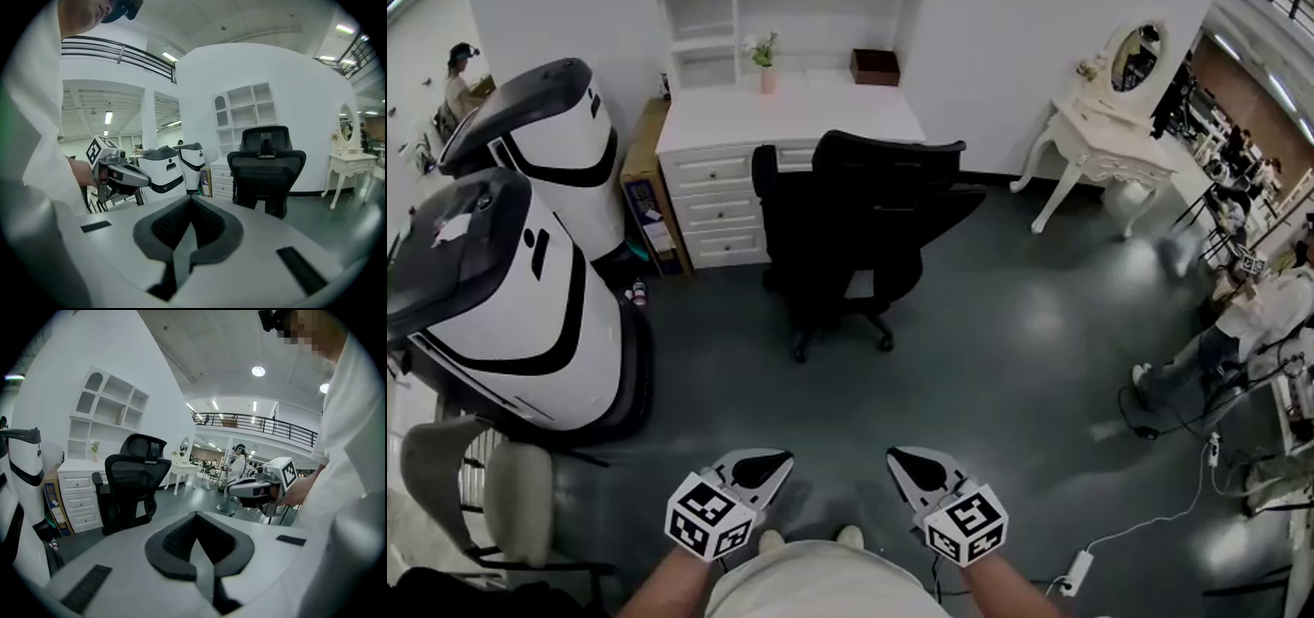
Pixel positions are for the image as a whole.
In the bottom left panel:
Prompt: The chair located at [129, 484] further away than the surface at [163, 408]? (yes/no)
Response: no

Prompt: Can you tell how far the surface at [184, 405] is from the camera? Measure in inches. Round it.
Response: 89

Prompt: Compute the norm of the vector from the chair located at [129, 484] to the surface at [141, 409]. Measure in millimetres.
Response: 1358

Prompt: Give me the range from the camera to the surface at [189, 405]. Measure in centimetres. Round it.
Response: 692

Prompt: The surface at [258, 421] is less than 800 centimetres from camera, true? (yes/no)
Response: yes

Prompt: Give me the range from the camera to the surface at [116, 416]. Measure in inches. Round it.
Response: 40

